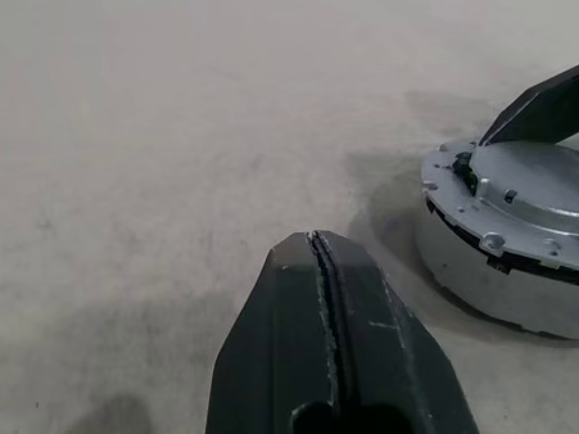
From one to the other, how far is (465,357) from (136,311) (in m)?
0.12

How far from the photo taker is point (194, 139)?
0.919 ft

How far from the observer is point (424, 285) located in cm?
19.6

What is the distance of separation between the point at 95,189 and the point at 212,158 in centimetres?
6.2

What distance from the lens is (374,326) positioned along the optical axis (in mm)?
67

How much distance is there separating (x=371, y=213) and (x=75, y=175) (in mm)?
148

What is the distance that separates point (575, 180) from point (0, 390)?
0.694 ft

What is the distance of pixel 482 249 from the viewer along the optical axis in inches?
6.74

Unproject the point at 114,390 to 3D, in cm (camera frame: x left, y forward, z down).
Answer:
(5.5, 15.4, 5.5)

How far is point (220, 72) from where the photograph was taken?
354 mm

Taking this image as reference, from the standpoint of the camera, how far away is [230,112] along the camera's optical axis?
12.10 inches

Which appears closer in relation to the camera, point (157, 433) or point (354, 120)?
point (157, 433)

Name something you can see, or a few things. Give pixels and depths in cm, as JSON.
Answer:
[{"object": "motor housing", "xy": [542, 267], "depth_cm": 16.5}]

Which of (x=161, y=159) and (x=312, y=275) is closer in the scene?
(x=312, y=275)

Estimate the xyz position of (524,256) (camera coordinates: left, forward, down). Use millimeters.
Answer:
(-76, 164, 13)

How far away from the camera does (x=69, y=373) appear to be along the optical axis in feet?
0.52

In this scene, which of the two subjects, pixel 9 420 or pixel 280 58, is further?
pixel 280 58

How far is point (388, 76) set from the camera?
1.192ft
